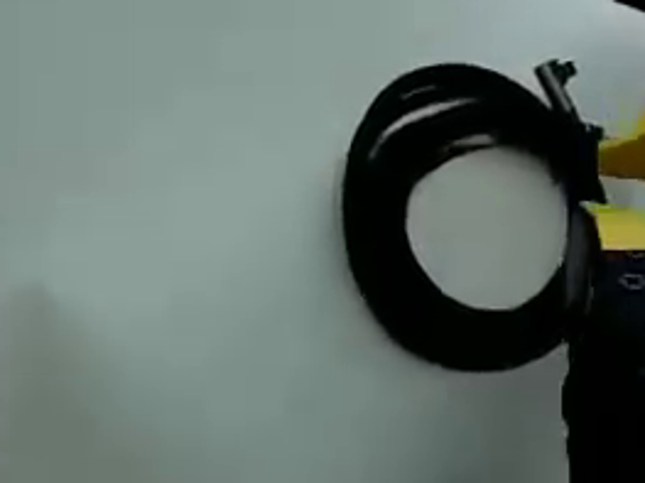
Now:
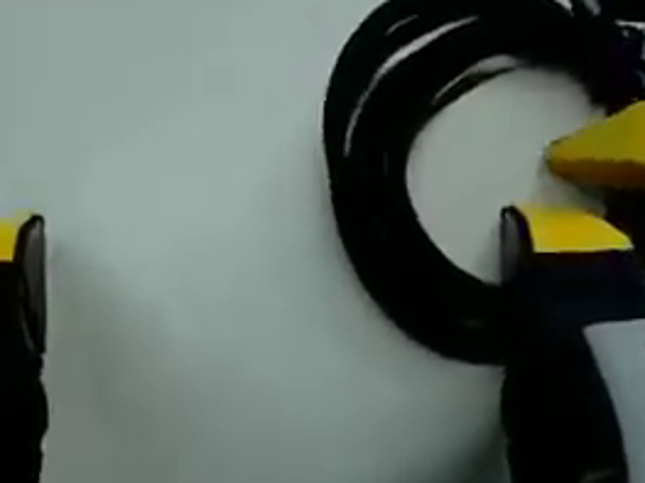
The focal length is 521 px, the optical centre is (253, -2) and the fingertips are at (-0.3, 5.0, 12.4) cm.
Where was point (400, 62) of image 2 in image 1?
[411, 123]
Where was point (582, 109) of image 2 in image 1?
[546, 186]
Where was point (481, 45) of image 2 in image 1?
[478, 121]
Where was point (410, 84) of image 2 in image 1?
[419, 143]
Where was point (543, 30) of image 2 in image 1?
[526, 118]
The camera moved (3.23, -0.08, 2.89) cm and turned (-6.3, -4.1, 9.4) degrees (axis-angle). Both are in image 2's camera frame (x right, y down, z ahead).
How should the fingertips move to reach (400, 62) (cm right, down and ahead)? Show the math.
Match in image 1: (411, 123)
Lens distortion: too large to triangulate
Depth by eye ≈ 14.2 cm
Right of the camera ≈ 4.2 cm
Down from the camera ≈ 1.8 cm
From the fingertips = (right, down, depth) - fingertips = (4.2, 1.8, 14.2) - (-0.3, 5.0, 12.4) = (4.5, -3.2, 1.8) cm
Between the fingers? no
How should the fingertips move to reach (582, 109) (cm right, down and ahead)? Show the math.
Match in image 1: (546, 186)
Lens distortion: too large to triangulate
Depth by eye ≈ 13.3 cm
Right of the camera ≈ 10.0 cm
Down from the camera ≈ 3.4 cm
From the fingertips = (right, down, depth) - fingertips = (10.0, 3.4, 13.3) - (-0.3, 5.0, 12.4) = (10.3, -1.6, 0.9) cm
Between the fingers? no
